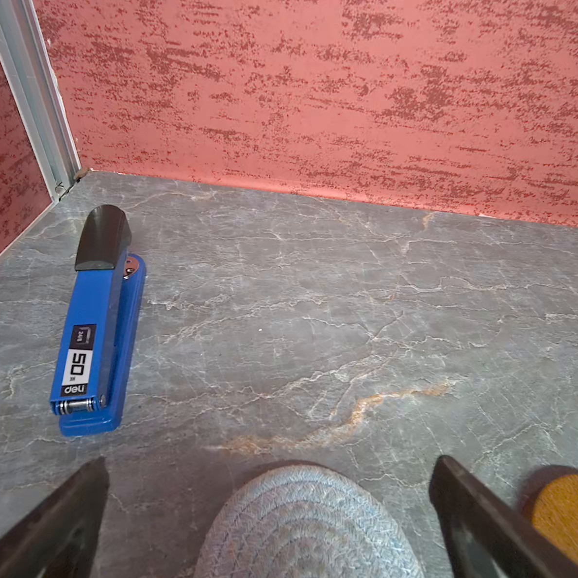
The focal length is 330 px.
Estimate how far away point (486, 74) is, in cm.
34.9
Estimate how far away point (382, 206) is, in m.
0.418
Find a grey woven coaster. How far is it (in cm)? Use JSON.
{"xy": [303, 526], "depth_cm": 17.1}
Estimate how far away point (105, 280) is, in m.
0.215
